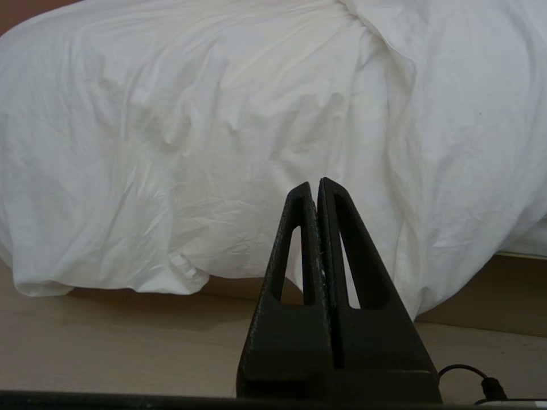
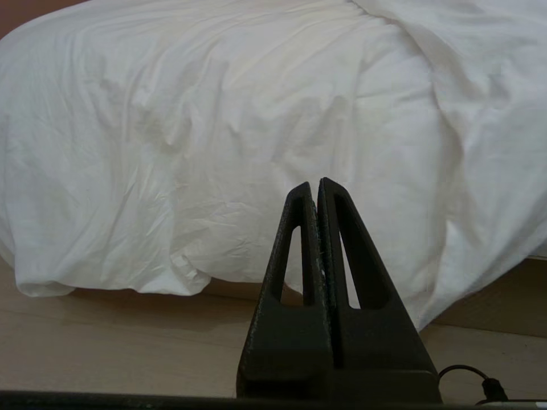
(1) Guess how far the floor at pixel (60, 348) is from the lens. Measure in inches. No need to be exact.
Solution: approximately 33 inches
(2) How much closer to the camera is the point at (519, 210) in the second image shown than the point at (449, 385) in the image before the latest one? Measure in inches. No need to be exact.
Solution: 12 inches
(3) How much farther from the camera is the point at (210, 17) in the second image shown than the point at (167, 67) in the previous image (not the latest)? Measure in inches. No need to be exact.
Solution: 4 inches
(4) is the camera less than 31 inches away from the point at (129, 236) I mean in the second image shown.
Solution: yes
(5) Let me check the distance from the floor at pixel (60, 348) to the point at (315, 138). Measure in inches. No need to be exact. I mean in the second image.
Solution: approximately 30 inches
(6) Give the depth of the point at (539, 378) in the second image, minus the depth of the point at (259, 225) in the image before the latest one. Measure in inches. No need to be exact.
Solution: 8 inches
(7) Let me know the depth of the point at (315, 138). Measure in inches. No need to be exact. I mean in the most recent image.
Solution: approximately 19 inches
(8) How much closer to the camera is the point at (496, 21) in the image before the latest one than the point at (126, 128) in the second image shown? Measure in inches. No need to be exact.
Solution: 5 inches
